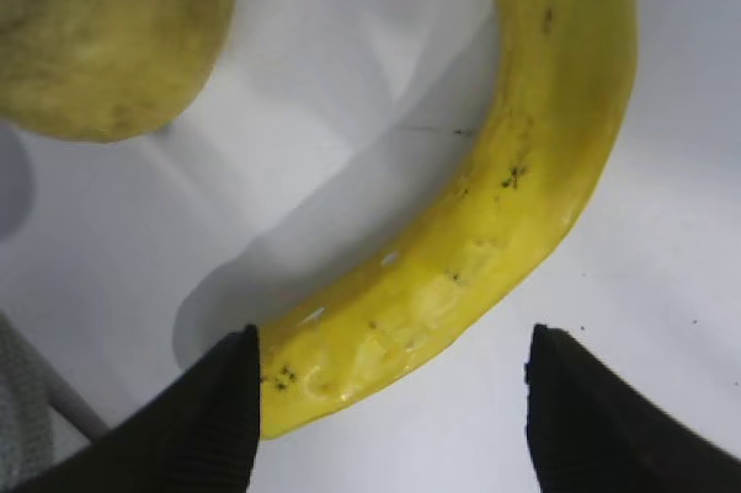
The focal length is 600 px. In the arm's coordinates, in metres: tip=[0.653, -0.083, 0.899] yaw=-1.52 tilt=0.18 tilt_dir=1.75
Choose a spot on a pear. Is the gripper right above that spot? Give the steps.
Pear: at (112, 46)
Going straight down, the gripper lands at: (418, 265)
Error right in the image ≈ -0.065 m
Error up in the image ≈ 0.056 m
Image right, in the arm's axes = (cos(yaw), sin(yaw)) = (cos(-1.52), sin(-1.52)) = (0.051, -0.999)
Image up, in the arm's axes = (-sin(yaw), cos(yaw)) = (0.999, 0.051)
Move = error right · image right + error up · image up = -0.065 · (0.051, -0.999) + 0.056 · (0.999, 0.051) = (0.053, 0.068) m
Target = tip + move = (0.653, -0.083) + (0.053, 0.068) = (0.706, -0.015) m
Distance to move = √(0.053² + 0.068²) = 0.086 m
Lined up (within 0.02 m)? 0.086 ≥ 0.02, so no
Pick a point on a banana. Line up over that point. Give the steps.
Banana: at (492, 218)
Going straight down, the gripper lands at: (418, 265)
Error right in the image ≈ 0.019 m
Error up in the image ≈ 0.015 m
Image right, in the arm's axes = (cos(yaw), sin(yaw)) = (cos(-1.52), sin(-1.52)) = (0.051, -0.999)
Image up, in the arm's axes = (-sin(yaw), cos(yaw)) = (0.999, 0.051)
Move = error right · image right + error up · image up = 0.019 · (0.051, -0.999) + 0.015 · (0.999, 0.051) = (0.016, -0.018) m
Target = tip + move = (0.653, -0.083) + (0.016, -0.018) = (0.669, -0.101) m
Distance to move = √(0.016² + (-0.018)²) = 0.024 m
Lined up before moving (within 0.02 m)? 0.024 ≥ 0.02, so no
